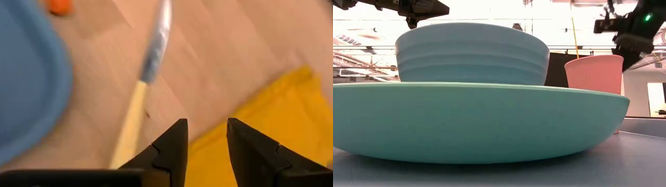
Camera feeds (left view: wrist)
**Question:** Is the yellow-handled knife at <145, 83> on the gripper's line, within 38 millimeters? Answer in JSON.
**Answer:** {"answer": false}

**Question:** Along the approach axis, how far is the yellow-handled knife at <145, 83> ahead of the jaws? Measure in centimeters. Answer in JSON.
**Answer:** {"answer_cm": 10.6}

